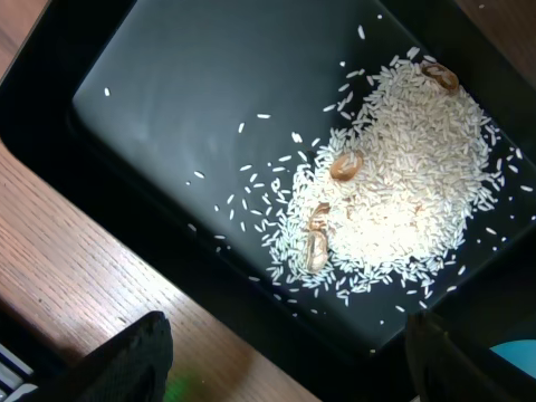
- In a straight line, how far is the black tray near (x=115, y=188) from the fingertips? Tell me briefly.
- The fingertips are 6.2 inches from the black tray near (x=115, y=188).
